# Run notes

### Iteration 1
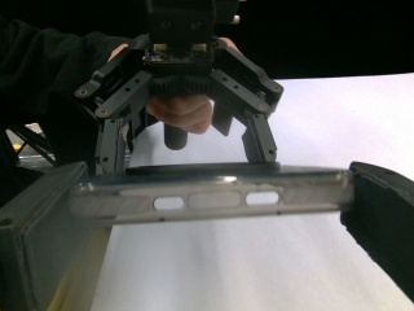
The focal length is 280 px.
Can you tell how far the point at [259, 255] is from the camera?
243 millimetres
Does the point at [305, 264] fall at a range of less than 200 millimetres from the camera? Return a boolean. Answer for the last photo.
false

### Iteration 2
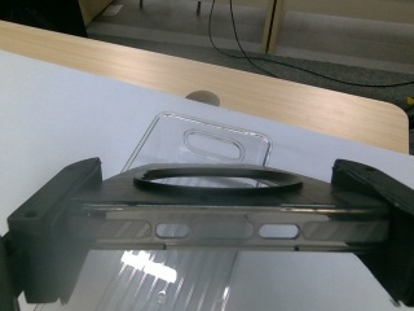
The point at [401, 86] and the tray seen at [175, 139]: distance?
1539 millimetres
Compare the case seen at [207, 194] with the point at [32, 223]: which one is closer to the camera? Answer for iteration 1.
the point at [32, 223]
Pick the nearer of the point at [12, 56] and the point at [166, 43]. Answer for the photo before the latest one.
the point at [166, 43]
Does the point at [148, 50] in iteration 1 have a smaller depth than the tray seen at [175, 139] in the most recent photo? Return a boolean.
true
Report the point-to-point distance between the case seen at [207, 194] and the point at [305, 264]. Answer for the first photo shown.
199 millimetres
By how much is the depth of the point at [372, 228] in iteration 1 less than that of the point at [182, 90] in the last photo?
324 millimetres
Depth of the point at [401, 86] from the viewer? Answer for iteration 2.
1412 millimetres
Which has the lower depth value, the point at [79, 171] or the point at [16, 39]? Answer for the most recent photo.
the point at [79, 171]
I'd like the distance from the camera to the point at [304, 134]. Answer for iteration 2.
319 millimetres
